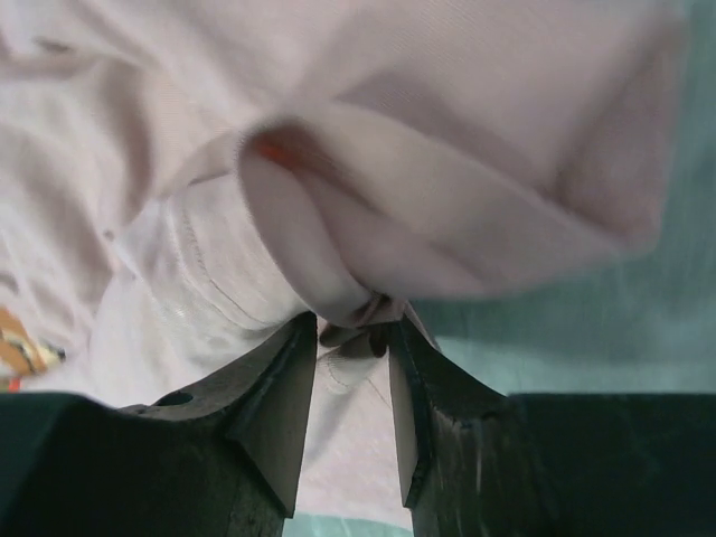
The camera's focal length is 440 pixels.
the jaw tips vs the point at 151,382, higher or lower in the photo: higher
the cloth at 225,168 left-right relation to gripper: left
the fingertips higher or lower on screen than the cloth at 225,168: lower
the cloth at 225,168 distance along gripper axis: 1.4 inches
